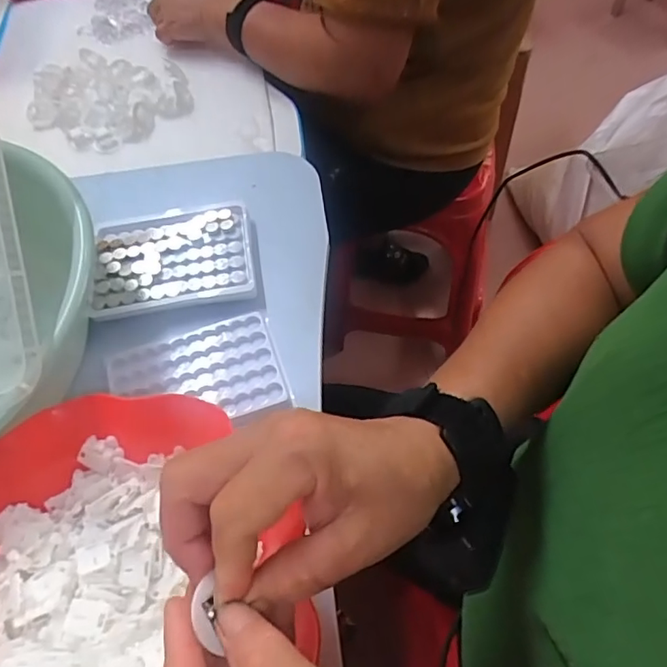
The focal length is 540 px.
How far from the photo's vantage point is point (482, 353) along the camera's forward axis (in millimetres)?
296

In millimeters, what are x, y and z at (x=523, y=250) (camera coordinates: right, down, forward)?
(629, -273, 1799)

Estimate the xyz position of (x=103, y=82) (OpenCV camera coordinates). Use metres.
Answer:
(-0.270, -0.295, 0.639)

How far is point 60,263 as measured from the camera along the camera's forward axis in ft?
1.473

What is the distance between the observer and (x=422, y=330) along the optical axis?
1.103m

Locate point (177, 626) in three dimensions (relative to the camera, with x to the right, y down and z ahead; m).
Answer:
(-0.060, 0.113, 0.211)

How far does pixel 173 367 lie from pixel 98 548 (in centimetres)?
13.4

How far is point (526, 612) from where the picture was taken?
0.277 meters

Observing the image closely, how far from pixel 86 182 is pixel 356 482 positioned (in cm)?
43.4

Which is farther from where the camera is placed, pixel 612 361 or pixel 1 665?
pixel 1 665

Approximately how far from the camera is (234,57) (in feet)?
2.283

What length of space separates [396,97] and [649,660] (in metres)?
0.633

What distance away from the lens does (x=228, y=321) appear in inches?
16.40

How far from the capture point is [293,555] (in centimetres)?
21.5

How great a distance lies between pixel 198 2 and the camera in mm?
662

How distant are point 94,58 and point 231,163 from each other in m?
0.312

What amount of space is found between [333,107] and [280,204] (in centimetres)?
21.1

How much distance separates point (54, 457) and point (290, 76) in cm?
53.6

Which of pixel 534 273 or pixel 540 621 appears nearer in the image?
pixel 540 621

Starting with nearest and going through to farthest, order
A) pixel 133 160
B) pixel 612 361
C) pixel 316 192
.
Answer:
pixel 612 361
pixel 316 192
pixel 133 160

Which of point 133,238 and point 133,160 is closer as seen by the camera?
point 133,238

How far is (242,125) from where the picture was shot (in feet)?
2.096

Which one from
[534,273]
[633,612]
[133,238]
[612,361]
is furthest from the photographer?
[133,238]
